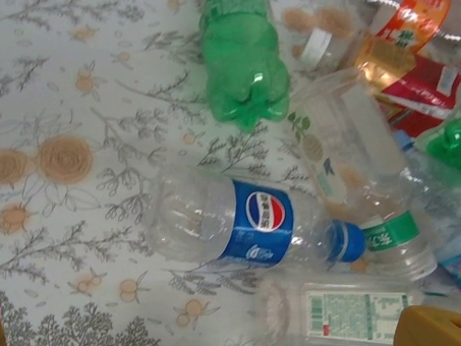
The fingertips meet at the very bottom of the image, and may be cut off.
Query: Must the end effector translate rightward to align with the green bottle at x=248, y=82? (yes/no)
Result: yes
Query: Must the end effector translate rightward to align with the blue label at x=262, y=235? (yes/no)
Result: yes
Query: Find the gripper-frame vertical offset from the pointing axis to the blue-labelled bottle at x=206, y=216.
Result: Go 5.1 centimetres down.
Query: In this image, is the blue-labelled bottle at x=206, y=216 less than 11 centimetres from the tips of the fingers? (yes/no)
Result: no
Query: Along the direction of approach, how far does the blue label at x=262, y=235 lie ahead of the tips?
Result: It's 14.2 centimetres.
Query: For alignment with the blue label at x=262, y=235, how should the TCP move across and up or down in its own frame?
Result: It's 4.1 centimetres right and 6.6 centimetres down in the gripper's frame.
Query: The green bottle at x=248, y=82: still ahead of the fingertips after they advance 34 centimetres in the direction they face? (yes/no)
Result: no
